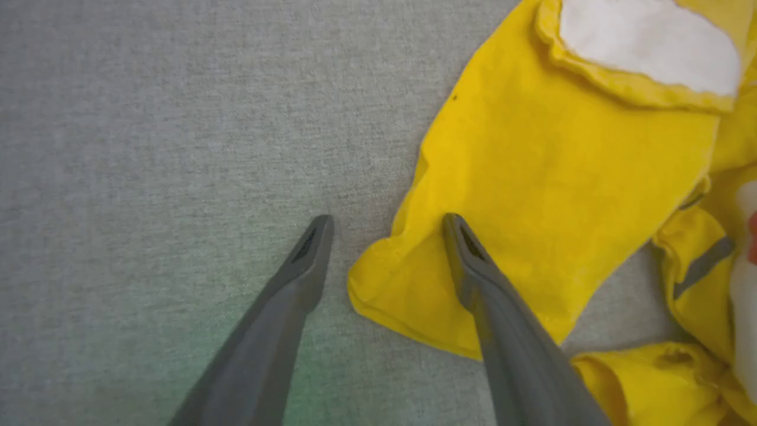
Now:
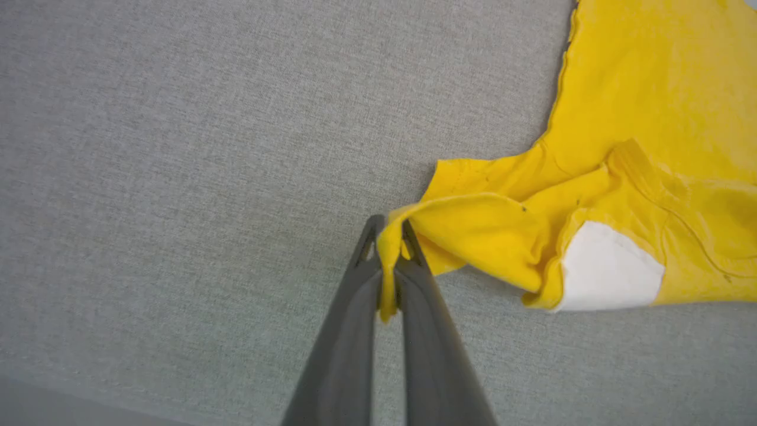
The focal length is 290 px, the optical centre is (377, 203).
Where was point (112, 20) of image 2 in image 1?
out of view
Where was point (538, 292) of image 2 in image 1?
moved
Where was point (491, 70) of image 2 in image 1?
[148, 225]
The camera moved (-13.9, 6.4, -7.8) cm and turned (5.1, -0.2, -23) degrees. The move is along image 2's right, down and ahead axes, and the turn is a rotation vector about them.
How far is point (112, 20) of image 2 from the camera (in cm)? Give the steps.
Match in image 1: out of view, so can't triangulate
Depth by eye ≈ 14.0 cm
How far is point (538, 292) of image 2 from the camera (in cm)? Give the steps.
Match in image 1: it moved, so can't triangulate
Depth by eye ≈ 12.4 cm
